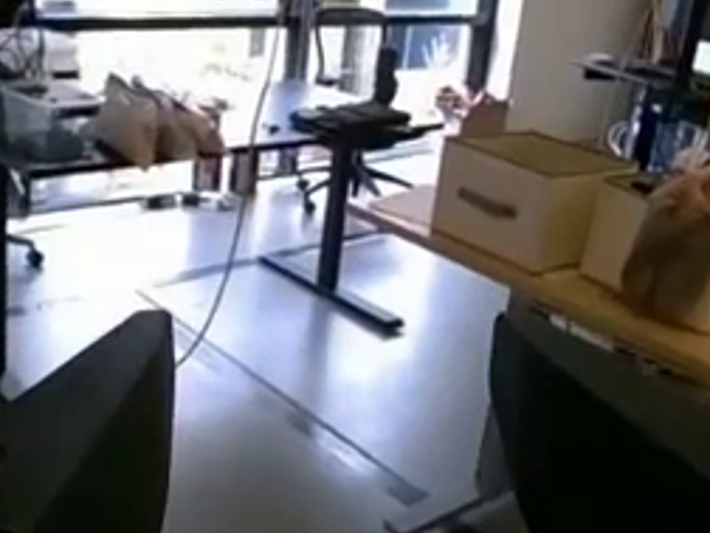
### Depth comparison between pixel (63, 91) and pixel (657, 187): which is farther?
pixel (63, 91)

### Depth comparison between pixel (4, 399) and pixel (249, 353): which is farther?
pixel (249, 353)

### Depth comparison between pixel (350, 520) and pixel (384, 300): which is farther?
pixel (384, 300)

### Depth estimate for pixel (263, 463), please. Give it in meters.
2.53

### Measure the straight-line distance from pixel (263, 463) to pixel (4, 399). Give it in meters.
0.79

